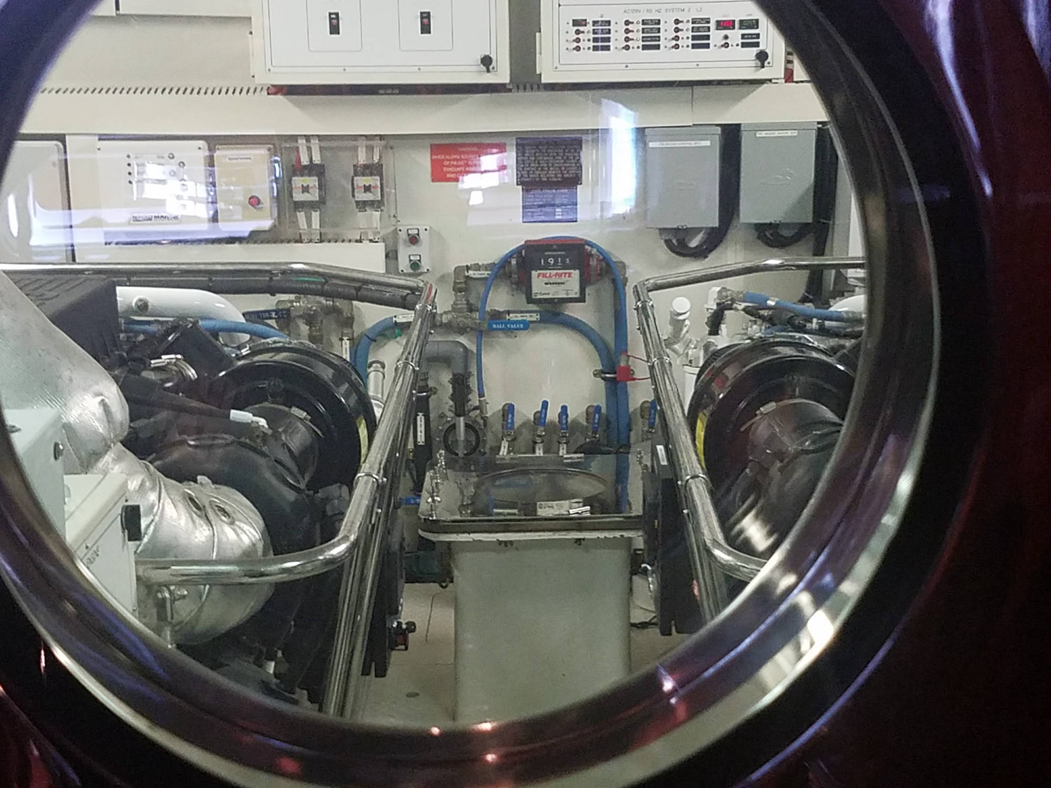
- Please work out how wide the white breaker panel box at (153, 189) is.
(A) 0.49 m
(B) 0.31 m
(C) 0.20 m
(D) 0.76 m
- B
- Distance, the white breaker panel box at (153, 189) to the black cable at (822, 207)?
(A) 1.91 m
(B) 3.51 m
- A
